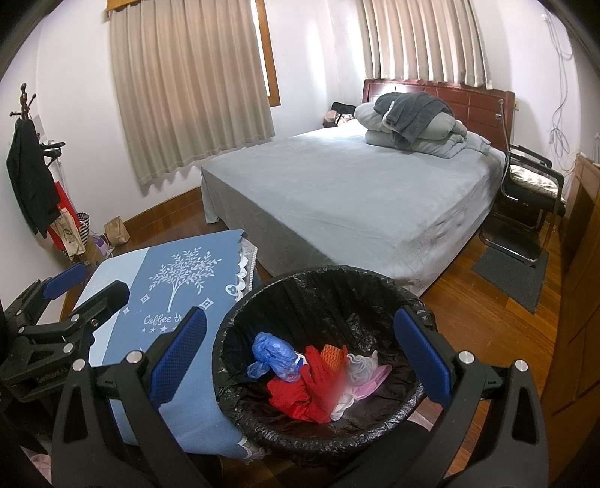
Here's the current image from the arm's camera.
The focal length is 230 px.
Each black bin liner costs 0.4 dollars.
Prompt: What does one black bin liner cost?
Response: One black bin liner costs 0.4 dollars.

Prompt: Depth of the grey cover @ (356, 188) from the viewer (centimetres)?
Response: around 85.4cm

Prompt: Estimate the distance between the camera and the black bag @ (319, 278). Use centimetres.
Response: around 43.5cm

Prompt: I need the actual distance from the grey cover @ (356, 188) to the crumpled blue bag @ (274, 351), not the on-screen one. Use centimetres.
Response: around 68.1cm

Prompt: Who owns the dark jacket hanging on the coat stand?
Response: I can't tell from the photo.

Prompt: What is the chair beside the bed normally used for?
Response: Sitting on.

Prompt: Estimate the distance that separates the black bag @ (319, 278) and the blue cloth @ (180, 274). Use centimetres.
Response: around 34.1cm

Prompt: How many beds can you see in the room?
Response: There is one bed in the room.

